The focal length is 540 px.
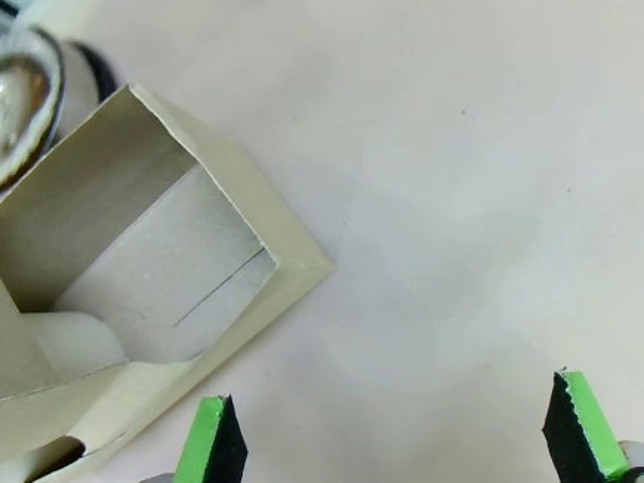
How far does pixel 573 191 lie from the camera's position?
22.2 centimetres

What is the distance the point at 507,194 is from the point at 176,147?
5.93 inches

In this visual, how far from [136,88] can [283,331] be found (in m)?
0.129

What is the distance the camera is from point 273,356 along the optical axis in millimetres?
244

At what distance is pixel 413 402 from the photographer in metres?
0.228

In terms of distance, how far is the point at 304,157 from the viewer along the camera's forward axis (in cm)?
25.0

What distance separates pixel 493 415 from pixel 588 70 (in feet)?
0.548

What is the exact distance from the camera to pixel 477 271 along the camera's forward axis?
228 mm

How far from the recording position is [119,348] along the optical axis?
0.257 meters

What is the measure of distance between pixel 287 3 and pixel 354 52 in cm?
4.8

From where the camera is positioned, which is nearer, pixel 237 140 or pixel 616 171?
pixel 616 171

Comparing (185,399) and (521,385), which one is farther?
(185,399)

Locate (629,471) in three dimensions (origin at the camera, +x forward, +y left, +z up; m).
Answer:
(0.088, -0.061, -0.046)

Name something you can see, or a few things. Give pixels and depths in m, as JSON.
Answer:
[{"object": "brown cardboard carrier", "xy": [142, 273], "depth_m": 0.263}]

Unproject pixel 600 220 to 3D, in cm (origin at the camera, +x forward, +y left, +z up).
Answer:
(21.8, -12.4, 1.1)

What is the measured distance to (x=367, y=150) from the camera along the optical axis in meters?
0.244

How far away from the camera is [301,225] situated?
24.1 cm

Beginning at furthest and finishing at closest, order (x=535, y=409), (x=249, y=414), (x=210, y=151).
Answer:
1. (x=249, y=414)
2. (x=535, y=409)
3. (x=210, y=151)
